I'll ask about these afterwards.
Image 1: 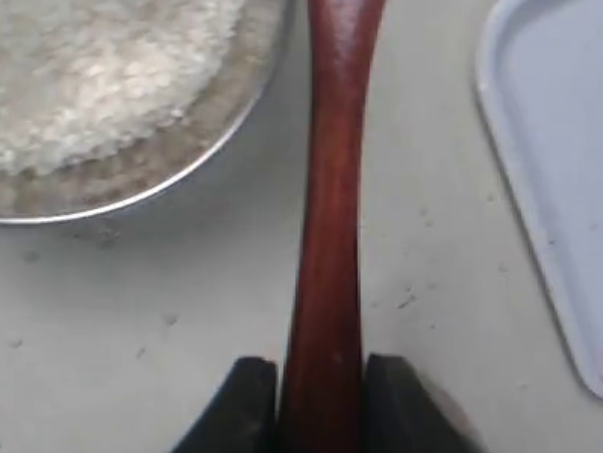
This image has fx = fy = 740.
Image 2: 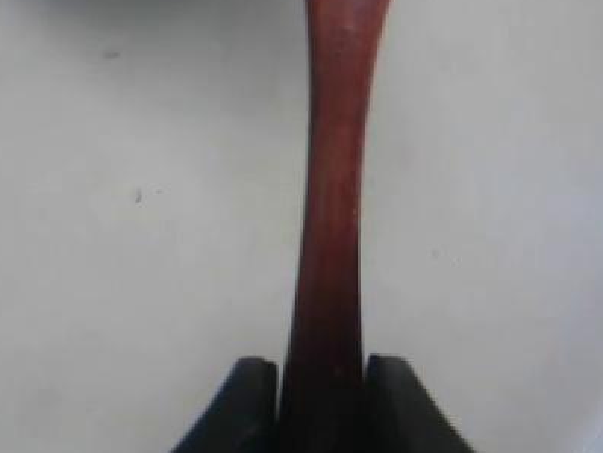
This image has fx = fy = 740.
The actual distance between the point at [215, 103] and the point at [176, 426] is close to 12 centimetres.
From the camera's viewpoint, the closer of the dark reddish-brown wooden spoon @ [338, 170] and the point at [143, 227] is the dark reddish-brown wooden spoon @ [338, 170].
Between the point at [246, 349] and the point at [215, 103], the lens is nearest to the point at [215, 103].
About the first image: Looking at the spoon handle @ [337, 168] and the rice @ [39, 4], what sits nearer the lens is the spoon handle.
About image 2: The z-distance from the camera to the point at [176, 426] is 27 centimetres.
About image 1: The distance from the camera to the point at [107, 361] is 28 centimetres.
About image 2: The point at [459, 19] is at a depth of 27 centimetres.
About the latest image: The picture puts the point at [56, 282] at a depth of 22 centimetres.
